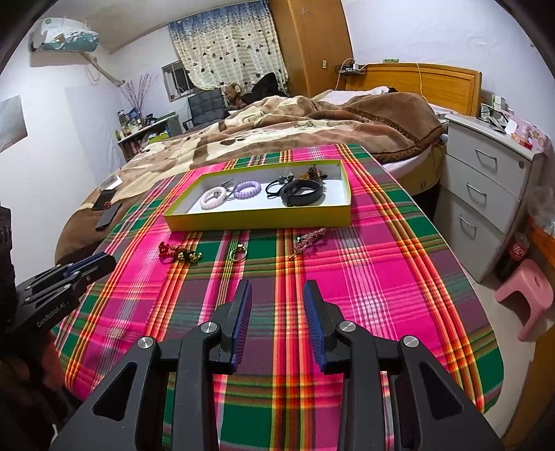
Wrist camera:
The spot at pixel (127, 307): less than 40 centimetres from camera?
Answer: yes
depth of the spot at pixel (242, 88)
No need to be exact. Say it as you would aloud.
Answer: two hundred twenty-one centimetres
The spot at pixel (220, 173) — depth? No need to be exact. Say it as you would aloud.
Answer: forty-one centimetres
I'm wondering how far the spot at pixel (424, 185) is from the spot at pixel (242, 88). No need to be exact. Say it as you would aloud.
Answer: two hundred forty-four centimetres
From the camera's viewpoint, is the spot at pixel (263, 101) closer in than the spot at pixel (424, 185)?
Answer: no
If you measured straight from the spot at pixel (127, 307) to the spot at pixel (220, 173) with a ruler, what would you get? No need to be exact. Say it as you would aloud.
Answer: thirty centimetres
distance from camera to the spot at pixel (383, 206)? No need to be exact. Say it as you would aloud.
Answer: twenty-eight centimetres
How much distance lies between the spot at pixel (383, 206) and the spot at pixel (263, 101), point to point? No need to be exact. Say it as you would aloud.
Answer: one hundred forty-nine centimetres
